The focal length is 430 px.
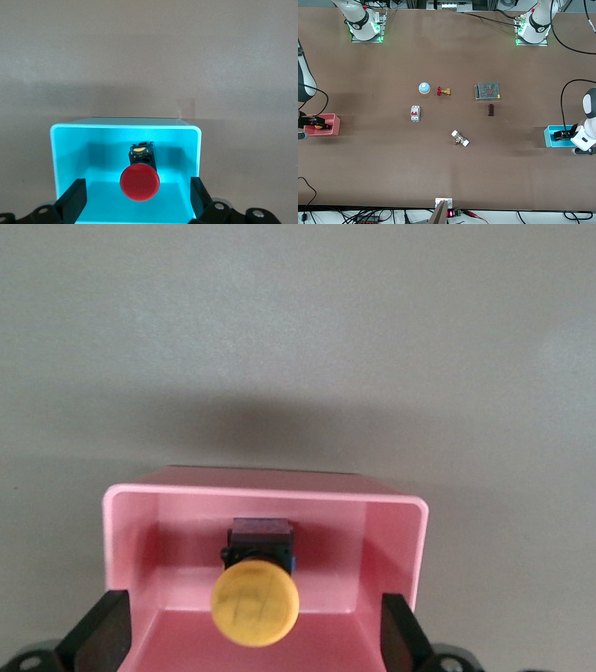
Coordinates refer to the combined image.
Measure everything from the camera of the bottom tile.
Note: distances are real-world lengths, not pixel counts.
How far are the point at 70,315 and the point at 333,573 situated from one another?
0.217 meters

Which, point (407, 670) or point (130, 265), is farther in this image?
point (130, 265)

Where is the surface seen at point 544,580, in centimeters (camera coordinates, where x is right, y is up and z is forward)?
(16.8, -9.0, 29.3)

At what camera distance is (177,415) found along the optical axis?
0.808 feet

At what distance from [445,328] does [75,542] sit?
0.838ft

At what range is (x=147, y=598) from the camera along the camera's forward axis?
0.241 metres

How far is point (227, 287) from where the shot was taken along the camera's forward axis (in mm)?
237

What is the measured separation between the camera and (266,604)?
0.184 m

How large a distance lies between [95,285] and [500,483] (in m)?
0.270

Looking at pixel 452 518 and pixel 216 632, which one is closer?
pixel 216 632

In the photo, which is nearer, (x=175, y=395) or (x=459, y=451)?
(x=175, y=395)

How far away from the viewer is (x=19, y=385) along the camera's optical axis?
233 mm

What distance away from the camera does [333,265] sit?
242 millimetres

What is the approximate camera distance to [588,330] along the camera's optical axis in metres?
0.266

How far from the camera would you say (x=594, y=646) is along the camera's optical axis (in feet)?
1.005

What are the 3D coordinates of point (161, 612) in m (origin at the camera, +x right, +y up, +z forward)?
(-0.085, -0.103, 0.263)

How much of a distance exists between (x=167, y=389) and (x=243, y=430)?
0.049m
